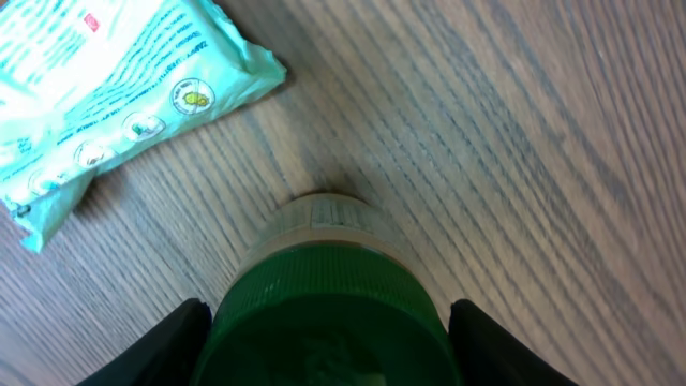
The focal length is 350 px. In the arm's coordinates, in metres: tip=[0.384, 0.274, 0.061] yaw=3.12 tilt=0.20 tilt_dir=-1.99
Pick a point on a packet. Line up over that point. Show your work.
Packet: at (124, 70)
Going straight down, the gripper lands at: (339, 319)
Offset right in the image ~ -0.068 m
Offset up in the image ~ 0.068 m
Image right, in the arm's axes = (cos(yaw), sin(yaw)) = (cos(3.12), sin(3.12)) = (-1.000, 0.022)
Image up, in the arm's axes = (-sin(yaw), cos(yaw)) = (-0.022, -1.000)
Move = offset right * image right + offset up * image up = -0.068 * (-1.000, 0.022) + 0.068 * (-0.022, -1.000) = (0.067, -0.069) m
Goal = tip + move = (0.384, 0.274) + (0.067, -0.069) = (0.451, 0.205) m
Length of the move = sqrt(0.067**2 + (-0.069)**2) = 0.096 m
Already lined up (within 0.02 m)? 0.096 >= 0.02, so no
